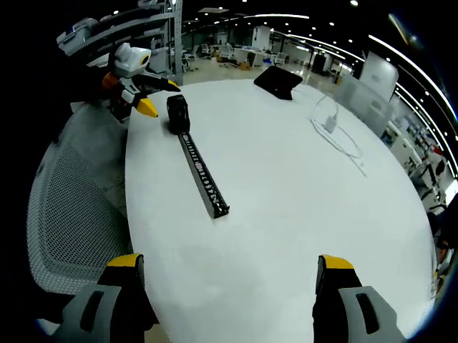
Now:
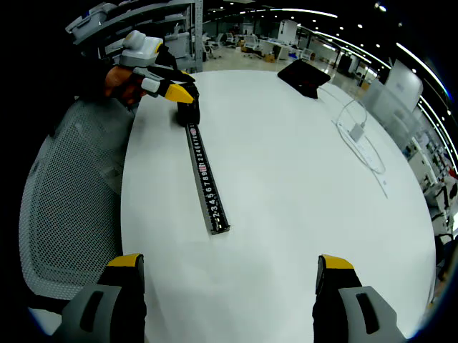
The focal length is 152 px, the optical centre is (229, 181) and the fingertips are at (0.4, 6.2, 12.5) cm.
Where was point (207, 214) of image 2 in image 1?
[208, 201]
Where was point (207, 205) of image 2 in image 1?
[207, 194]
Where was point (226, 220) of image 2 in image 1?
[225, 204]
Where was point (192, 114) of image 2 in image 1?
[182, 123]
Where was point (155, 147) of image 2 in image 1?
[153, 153]
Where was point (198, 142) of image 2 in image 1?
[191, 146]
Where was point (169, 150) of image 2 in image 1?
[166, 155]
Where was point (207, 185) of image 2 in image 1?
[204, 179]
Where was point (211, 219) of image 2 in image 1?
[212, 204]
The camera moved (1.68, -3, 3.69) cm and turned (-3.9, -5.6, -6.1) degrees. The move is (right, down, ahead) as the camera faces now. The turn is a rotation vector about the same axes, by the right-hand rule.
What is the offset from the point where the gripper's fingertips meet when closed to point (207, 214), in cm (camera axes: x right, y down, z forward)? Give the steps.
Same point in image 1: (208, 201)
Lens distortion: small
Corrected for the turn = (208, 201) rotated by (3.9, 5.6, 6.1) degrees = (222, 189)
Shift in y = 189 - 214 = -25 px
Pixels from centre = 189 - 181 = 8 px
Depth = (focal length · move down - pixels from centre · move ahead) / shift = (152 · (-3) - 8 · 3.69) / (-25) = (-456 - 29.52) / (-25) = -485.52 / (-25) = 19.4 cm
Right of the camera = (x - centre x) · depth / focal length = (207 - 229) · 19.4 / 152 = -2.8 cm
Down from the camera = (y - centre y) · depth / focal length = (214 - 181) · 19.4 / 152 = 4.2 cm
From the fingertips = (right, down, depth) - fingertips = (-2.8, 4.2, 19.4) - (0.4, 6.2, 12.5) = (-3.2, -2.0, 6.9) cm
Between the fingers? no
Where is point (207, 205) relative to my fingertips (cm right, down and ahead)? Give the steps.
Same point in image 1: (207, 194)
Lens distortion: small
Corrected for the turn = (207, 194) rotated by (3.9, 5.6, 6.1) degrees = (221, 182)
Shift in y = 182 - 205 = -23 px
Pixels from centre = 182 - 181 = 1 px
Depth = (focal length · move down - pixels from centre · move ahead) / shift = (152 · (-3) - 1 · 3.69) / (-23) = (-456 - 3.69) / (-23) = -459.69 / (-23) = 20.0 cm
Right of the camera = (x - centre x) · depth / focal length = (207 - 229) · 20.0 / 152 = -2.9 cm
Down from the camera = (y - centre y) · depth / focal length = (205 - 181) · 20.0 / 152 = 3.2 cm
From the fingertips = (right, down, depth) - fingertips = (-2.9, 3.2, 20.0) - (0.4, 6.2, 12.5) = (-3.3, -3.0, 7.5) cm
Between the fingers? no
